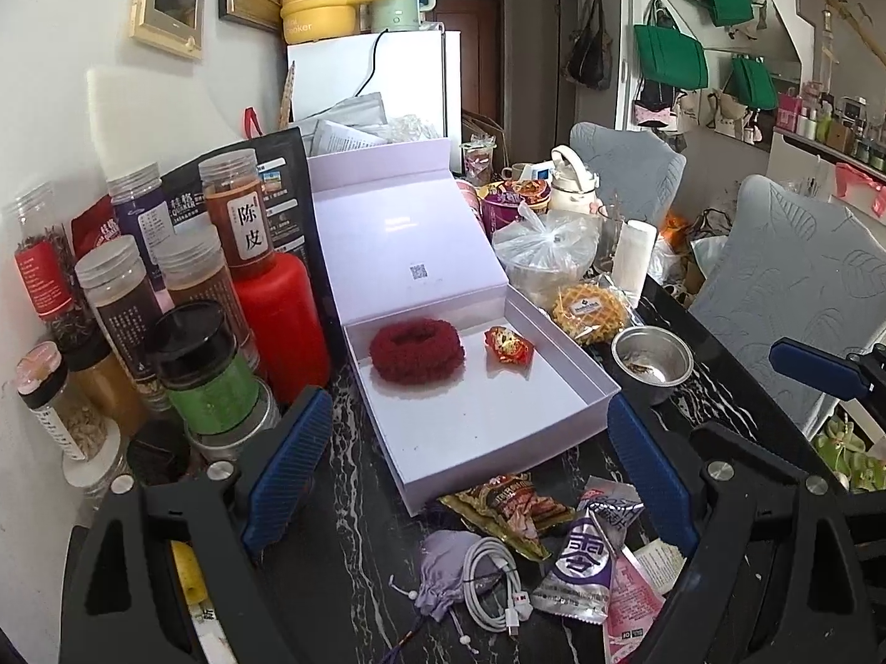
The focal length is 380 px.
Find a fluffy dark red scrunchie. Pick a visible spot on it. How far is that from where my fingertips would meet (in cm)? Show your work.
Where the fingertips would meet: pixel (465, 384), depth ≈ 13.1 cm
Fluffy dark red scrunchie: pixel (421, 351), depth ≈ 40.6 cm
Ahead = object depth - fingertip depth = 40.6 - 13.1 = 27.5 cm
Right of the fingertips ≈ -4.7 cm
Down from the fingertips ≈ 3.7 cm
Distance = √(ahead² + right² + down²) = √(27.5² + (-4.7)² + 3.7²) = 28.1 cm
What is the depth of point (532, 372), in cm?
44.0
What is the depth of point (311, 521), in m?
0.28
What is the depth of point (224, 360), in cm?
21.9
